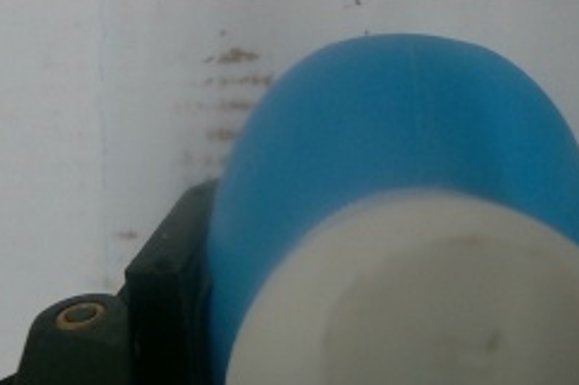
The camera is 229 mm above the table.
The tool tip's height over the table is 116 mm.
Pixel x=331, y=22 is 0 mm above the table.
